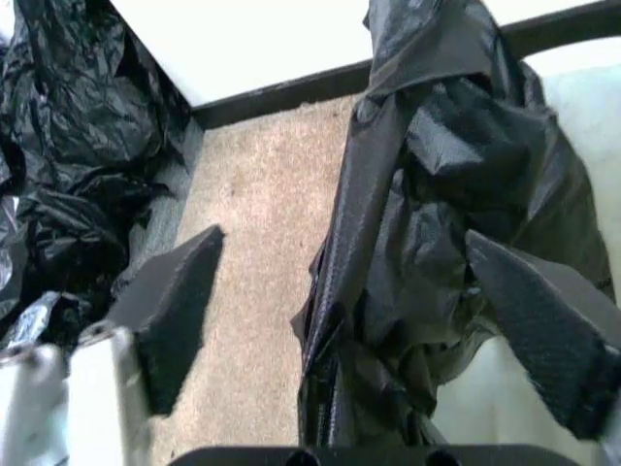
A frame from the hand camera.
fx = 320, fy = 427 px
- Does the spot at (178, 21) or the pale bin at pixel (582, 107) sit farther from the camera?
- Looking at the spot at (178, 21) and the pale bin at pixel (582, 107), the one further back is the spot at (178, 21).
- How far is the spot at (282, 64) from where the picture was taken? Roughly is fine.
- Relative to the camera, the spot at (282, 64) sits at a depth of 587 mm.
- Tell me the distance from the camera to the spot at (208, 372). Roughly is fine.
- From the look of it, the spot at (208, 372) is 520 mm from the camera.
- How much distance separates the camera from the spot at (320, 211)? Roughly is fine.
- The z-distance from the camera to the spot at (320, 211) is 547 mm.
